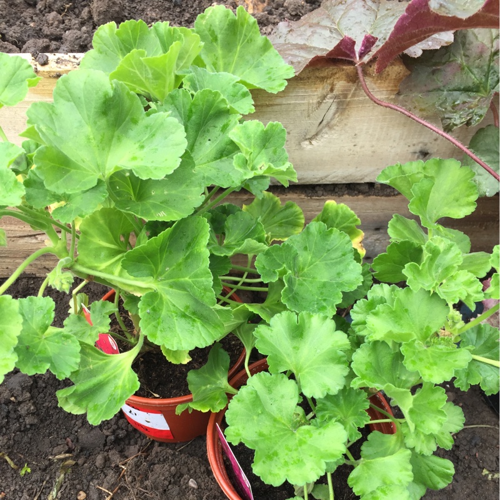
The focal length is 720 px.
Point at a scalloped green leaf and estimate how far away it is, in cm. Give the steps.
Position in the image: (100, 134)
Edges: (28, 124), (185, 144)
Size in the image = sqrt((185 - 28)^2 + (144 - 124)^2) = 158 px
Actual size ≈ 10.1 cm
Depth = focal length * actual size / size in the image = 720 * 10.1 / 158 = 46.0 cm
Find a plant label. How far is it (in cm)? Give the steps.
Position in the image: (147, 422)
Edges: (121, 407), (173, 436)
Size in the image = sqrt((173 - 121)^2 + (436 - 407)^2) = 60 px
Actual size ≈ 5.0 cm
Depth = focal length * actual size / size in the image = 720 * 5.0 / 60 = 60.0 cm
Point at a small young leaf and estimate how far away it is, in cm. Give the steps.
Position in the image: (282, 432)
Edges: (239, 390), (323, 472)
Size in the image = sqrt((323 - 239)^2 + (472 - 390)^2) = 117 px
Actual size ≈ 7.4 cm
Depth = focal length * actual size / size in the image = 720 * 7.4 / 117 = 45.5 cm
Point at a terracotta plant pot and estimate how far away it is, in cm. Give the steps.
Position in the image: (163, 409)
Edges: (85, 315), (194, 436)
Size in the image = sqrt((194 - 85)^2 + (436 - 315)^2) = 163 px
Actual size ≈ 13.5 cm
Depth = focal length * actual size / size in the image = 720 * 13.5 / 163 = 59.6 cm
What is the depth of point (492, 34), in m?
0.57
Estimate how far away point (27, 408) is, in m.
0.66
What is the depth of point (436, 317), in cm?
47.3
